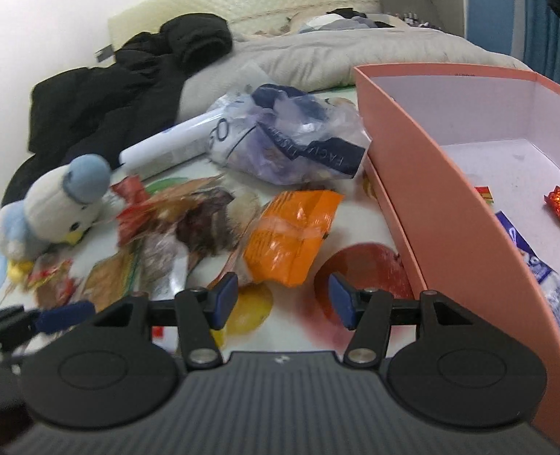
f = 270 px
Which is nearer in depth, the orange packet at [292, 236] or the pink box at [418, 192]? The pink box
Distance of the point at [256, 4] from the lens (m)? 1.231m
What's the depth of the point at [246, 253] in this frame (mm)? 201mm
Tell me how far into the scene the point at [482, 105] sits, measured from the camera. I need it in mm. 254mm
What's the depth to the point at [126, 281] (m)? 0.214m
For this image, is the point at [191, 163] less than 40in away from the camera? Yes
